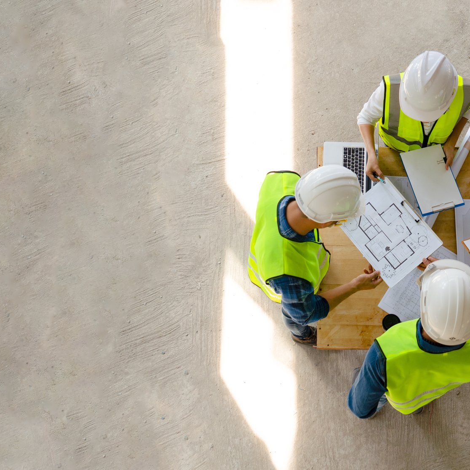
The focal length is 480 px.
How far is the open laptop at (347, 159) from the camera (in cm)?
284.8
